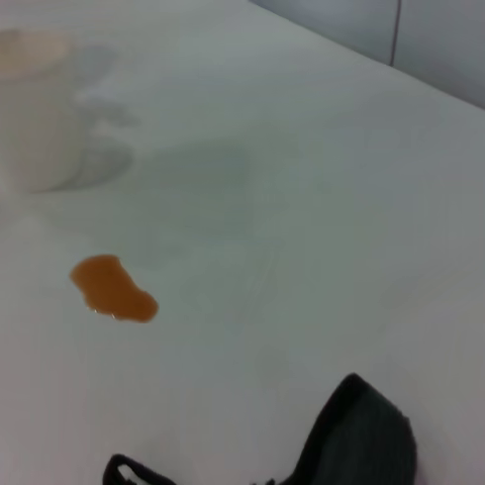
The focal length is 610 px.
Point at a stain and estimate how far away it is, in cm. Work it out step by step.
Position in the image: (113, 288)
Edge pixels: (93, 311), (131, 277)
Span in the image = √((131 - 93)² + (311 - 277)²) = 51 px
Real span ≈ 2.7 cm
Depth = focal length · real span / span in the image = 610 · 2.7 / 51 = 32.3 cm
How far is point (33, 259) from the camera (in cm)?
33.7
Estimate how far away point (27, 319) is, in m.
0.30
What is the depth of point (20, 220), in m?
0.36
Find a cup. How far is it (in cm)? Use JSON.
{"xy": [17, 106], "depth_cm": 34.5}
